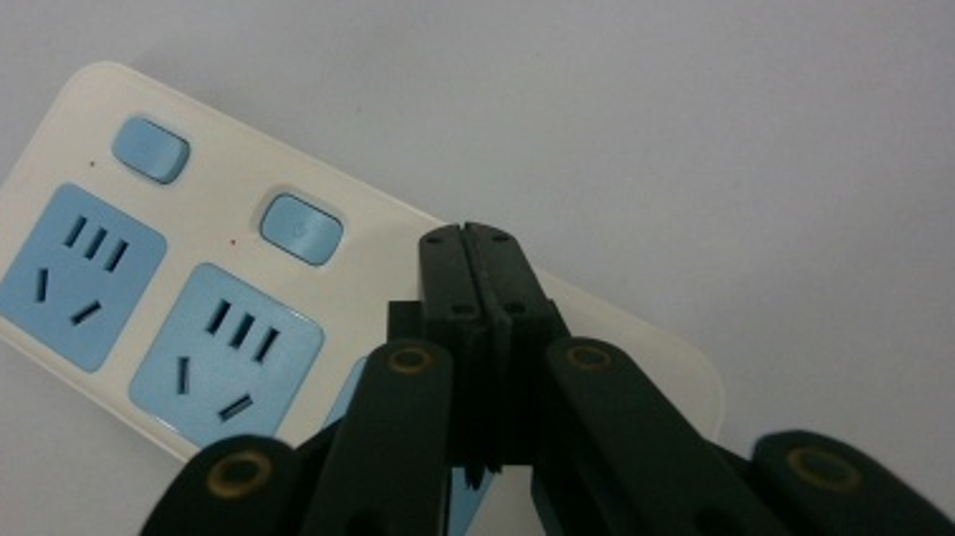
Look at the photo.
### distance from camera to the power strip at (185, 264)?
About 12.2 cm

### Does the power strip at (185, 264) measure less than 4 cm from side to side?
No

